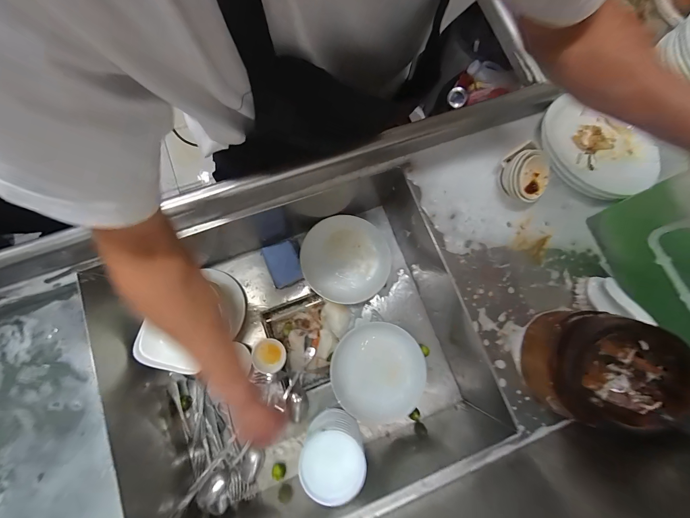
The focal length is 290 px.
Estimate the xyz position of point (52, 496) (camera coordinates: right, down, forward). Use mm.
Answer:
(-465, 378, 462)

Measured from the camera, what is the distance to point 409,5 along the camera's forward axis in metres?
0.245

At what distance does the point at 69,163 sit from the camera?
0.181m

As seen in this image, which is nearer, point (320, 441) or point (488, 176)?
point (320, 441)

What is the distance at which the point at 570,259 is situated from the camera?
53.7cm

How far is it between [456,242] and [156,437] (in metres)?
0.709

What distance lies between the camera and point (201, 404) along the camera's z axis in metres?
0.633

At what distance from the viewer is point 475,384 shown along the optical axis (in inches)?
25.02

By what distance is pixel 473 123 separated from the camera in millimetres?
564

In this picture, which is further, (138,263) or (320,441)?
(320,441)

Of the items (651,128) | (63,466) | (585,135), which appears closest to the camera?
(651,128)

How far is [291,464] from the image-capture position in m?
0.621

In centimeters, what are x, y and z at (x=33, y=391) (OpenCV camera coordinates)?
(-51.8, 22.1, 48.2)

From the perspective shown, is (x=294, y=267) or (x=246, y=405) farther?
(x=294, y=267)

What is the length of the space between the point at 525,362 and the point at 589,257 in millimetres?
247

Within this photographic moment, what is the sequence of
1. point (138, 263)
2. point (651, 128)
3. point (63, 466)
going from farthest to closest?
point (63, 466)
point (651, 128)
point (138, 263)

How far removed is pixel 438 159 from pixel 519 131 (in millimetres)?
207

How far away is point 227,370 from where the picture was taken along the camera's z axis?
36.4cm

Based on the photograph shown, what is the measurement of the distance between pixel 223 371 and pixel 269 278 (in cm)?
36.5

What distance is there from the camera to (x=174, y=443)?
60.1cm

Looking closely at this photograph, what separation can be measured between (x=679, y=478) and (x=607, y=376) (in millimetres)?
122

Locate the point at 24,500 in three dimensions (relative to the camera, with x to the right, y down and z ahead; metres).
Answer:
(-0.507, 0.381, 0.459)

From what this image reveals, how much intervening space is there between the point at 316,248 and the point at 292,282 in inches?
4.08
